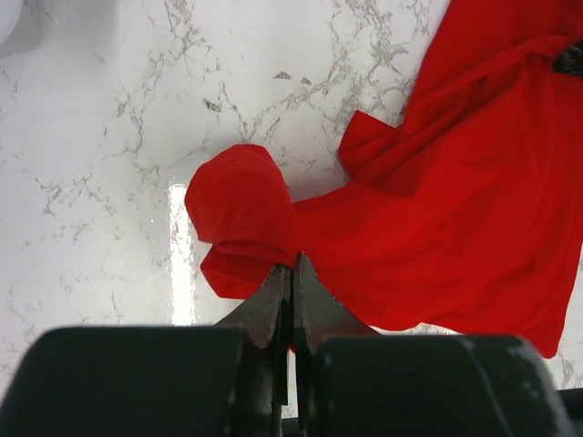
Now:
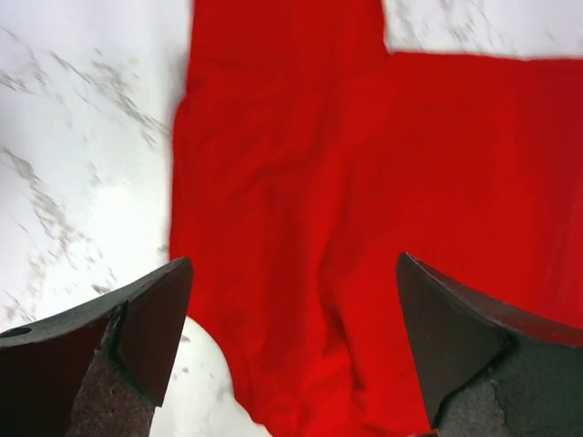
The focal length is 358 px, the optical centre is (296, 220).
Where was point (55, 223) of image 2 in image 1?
[181, 22]
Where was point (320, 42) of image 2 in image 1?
out of view
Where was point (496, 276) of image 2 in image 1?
out of view
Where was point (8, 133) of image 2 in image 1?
out of view
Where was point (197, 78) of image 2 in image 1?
out of view
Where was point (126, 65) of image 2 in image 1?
out of view
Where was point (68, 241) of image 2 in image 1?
[190, 44]
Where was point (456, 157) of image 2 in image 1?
out of view
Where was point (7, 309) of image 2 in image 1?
[119, 103]
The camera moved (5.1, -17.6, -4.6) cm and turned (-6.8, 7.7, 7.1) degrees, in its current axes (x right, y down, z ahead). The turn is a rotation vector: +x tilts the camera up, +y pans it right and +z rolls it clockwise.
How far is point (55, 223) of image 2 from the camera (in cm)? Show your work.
In image 1: (181, 22)
Lens distortion: small
Corrected for the turn = (181, 22) rotated by (6.8, -7.7, -7.1) degrees = (83, -31)
Shift in y = -31 − 223 = -254 px
Pixels from centre = -31 − 220 = -251 px
Depth = (focal length × move down − pixels from centre × move ahead) ÷ shift = (358 × (-17.6) − (-251) × (-4.6)) ÷ (-254) = (-6300.8 − 1154.6) ÷ (-254) = -7455.4 ÷ (-254) = 29.4 cm
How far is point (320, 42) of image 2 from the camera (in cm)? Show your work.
In image 1: out of view, so can't triangulate
Depth ≈ 32.7 cm
